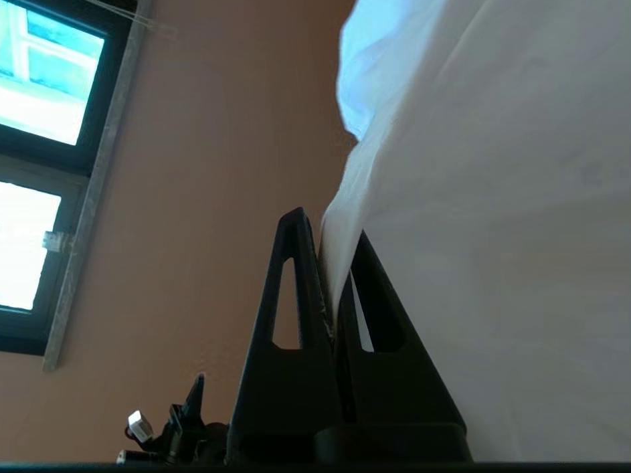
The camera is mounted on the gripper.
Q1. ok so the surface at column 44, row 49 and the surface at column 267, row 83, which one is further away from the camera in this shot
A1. Of the surface at column 44, row 49 and the surface at column 267, row 83, the more distant from the viewpoint is the surface at column 267, row 83.

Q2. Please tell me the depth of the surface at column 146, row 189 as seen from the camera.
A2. From where the picture was taken, the surface at column 146, row 189 is about 1.40 metres away.

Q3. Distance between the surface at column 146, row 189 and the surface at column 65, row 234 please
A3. In the real scene, the surface at column 146, row 189 and the surface at column 65, row 234 are separated by 0.29 metres, point to point.

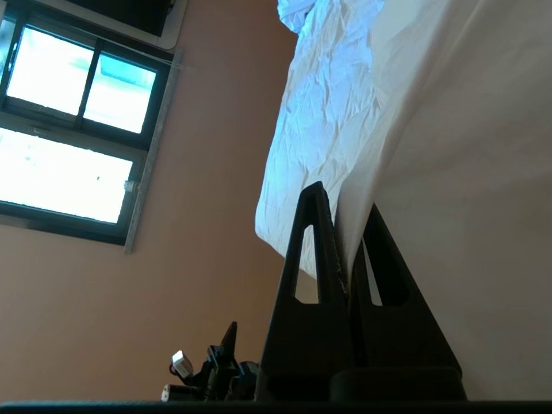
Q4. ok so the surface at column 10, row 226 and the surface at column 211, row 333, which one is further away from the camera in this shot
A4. Of the surface at column 10, row 226 and the surface at column 211, row 333, the more distant from the viewpoint is the surface at column 211, row 333.

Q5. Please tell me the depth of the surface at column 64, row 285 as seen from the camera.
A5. From where the picture was taken, the surface at column 64, row 285 is about 2.15 metres away.

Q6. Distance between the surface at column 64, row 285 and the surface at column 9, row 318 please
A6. In the real scene, the surface at column 64, row 285 and the surface at column 9, row 318 are separated by 0.30 metres, point to point.

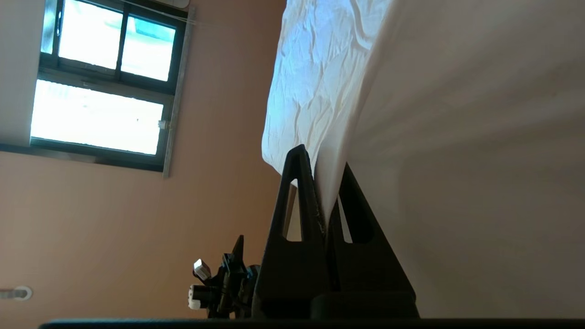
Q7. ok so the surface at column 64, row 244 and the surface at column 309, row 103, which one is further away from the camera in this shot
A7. Of the surface at column 64, row 244 and the surface at column 309, row 103, the more distant from the viewpoint is the surface at column 64, row 244.

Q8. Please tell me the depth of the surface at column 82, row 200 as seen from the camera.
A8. From where the picture was taken, the surface at column 82, row 200 is about 2.03 metres away.

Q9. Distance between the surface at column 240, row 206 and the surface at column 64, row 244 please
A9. In the real scene, the surface at column 240, row 206 and the surface at column 64, row 244 are separated by 1.24 metres, point to point.

